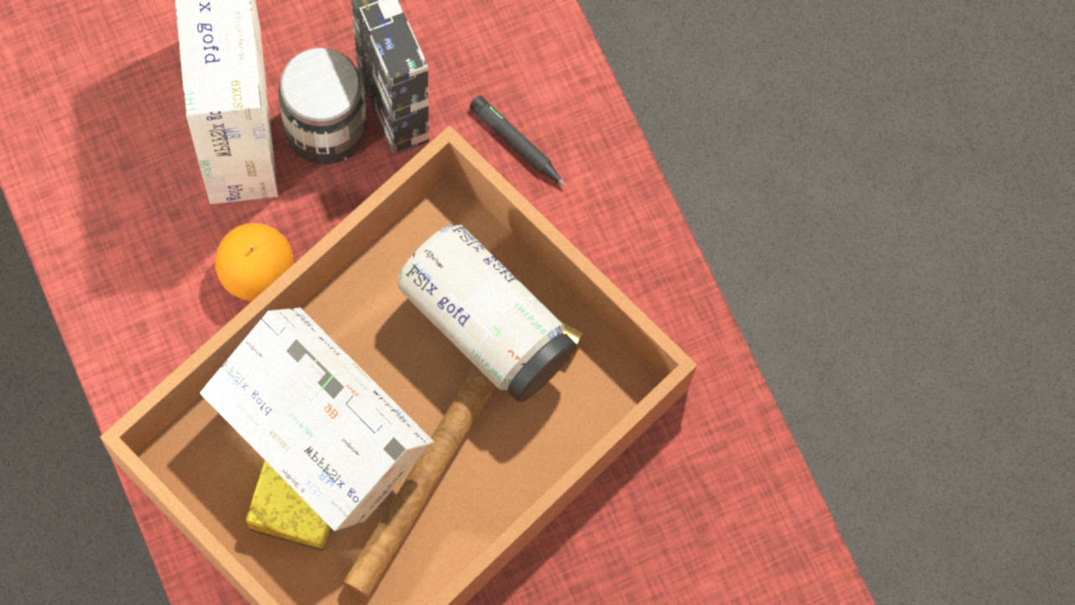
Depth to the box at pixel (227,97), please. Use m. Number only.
1.91

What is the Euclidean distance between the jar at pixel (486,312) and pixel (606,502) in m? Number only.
0.20

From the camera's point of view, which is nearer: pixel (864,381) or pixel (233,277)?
pixel (233,277)

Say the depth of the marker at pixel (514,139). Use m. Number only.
2.11

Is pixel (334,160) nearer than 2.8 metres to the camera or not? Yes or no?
Yes

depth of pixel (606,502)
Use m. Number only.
2.03

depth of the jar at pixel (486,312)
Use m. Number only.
1.97

